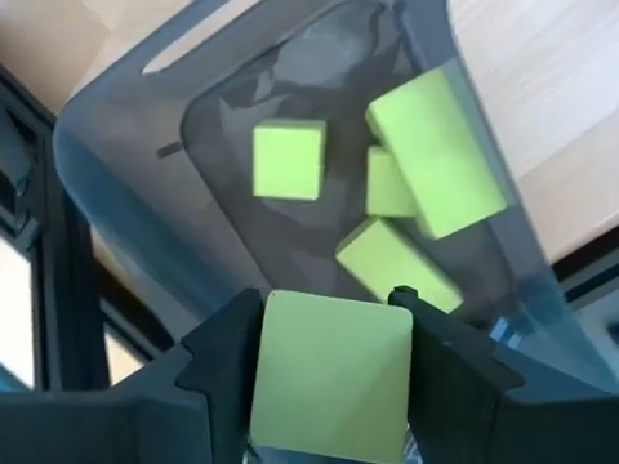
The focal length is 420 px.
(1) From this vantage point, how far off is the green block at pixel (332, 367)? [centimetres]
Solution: 8.0 centimeters.
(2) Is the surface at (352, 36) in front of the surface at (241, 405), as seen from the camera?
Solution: no
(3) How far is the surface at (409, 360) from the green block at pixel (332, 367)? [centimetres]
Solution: Around 1.5 centimeters, point to point.
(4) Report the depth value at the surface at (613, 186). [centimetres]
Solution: The camera is 20.6 centimeters from the surface at (613, 186).
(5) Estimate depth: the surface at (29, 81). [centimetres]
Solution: Approximately 20.6 centimeters.
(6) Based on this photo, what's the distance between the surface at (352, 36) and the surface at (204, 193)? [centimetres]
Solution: Roughly 10.3 centimeters.
